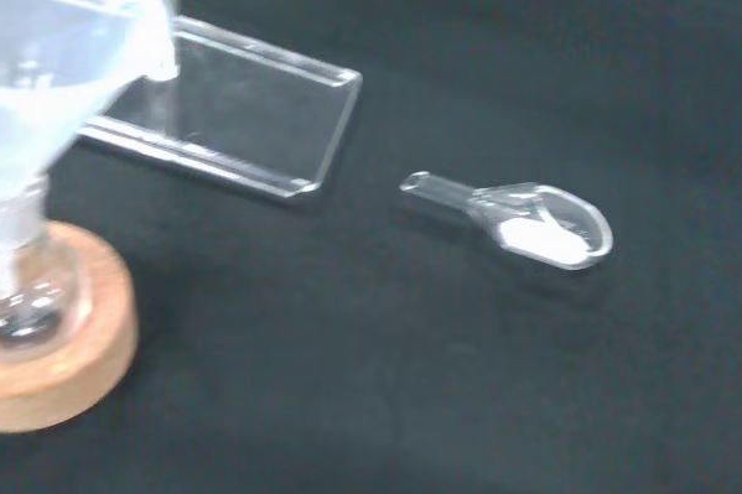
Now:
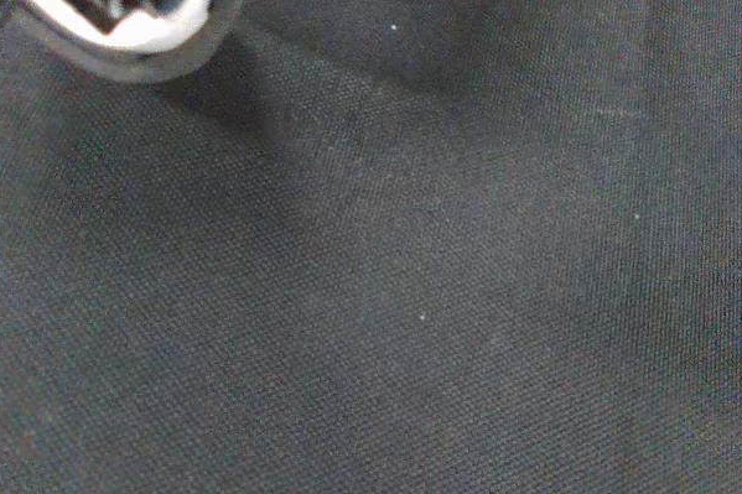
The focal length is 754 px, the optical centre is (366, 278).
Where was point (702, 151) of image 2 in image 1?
[697, 324]
